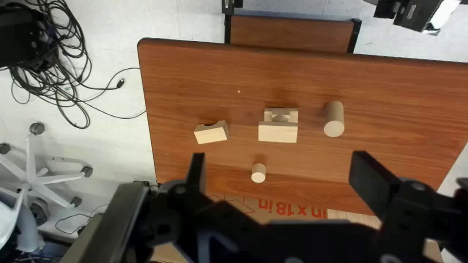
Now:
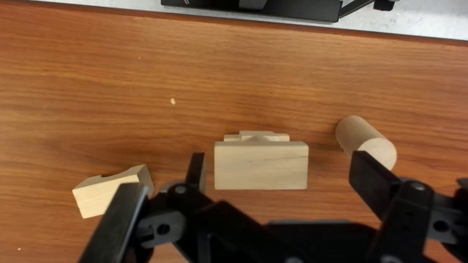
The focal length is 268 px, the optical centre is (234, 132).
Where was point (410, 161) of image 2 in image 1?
[366, 124]
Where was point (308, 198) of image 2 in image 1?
[309, 139]
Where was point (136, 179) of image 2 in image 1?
[222, 129]
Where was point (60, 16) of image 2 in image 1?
[183, 50]
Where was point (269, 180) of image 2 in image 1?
[280, 139]
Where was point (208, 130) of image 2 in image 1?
[256, 105]
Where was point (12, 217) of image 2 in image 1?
[163, 140]
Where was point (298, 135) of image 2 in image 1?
[304, 109]
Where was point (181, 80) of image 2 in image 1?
[243, 81]
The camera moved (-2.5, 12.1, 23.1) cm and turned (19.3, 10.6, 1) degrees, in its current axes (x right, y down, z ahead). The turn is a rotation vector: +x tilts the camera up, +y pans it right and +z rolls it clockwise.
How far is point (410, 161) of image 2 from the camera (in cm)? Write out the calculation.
Same point in image 1: (366, 124)
Lens distortion: small
With the camera's turn undone = (366, 124) rotated by (-19.3, -10.6, -1) degrees = (314, 213)
Disparity in x = 314 - 410 = -96 px
Pixels from centre = 314 - 234 = 80 px
Depth = (focal length × move right - pixels from centre × move ahead) / disparity = (268 × (-2.5) - 80 × 23.1) / (-96) = (-670 - 1848) / (-96) = -2518 / (-96) = 26.2 cm
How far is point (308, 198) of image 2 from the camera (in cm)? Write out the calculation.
Same point in image 1: (309, 139)
Lens distortion: small
With the camera's turn undone = (309, 139) rotated by (-19.3, -10.6, -1) degrees = (261, 231)
Disparity in x = 261 - 308 = -47 px
Pixels from centre = 261 - 234 = 27 px
Depth = (focal length × move right - pixels from centre × move ahead) / disparity = (268 × (-2.5) - 27 × 23.1) / (-47) = (-670 - 623.7) / (-47) = -1293.7 / (-47) = 27.5 cm
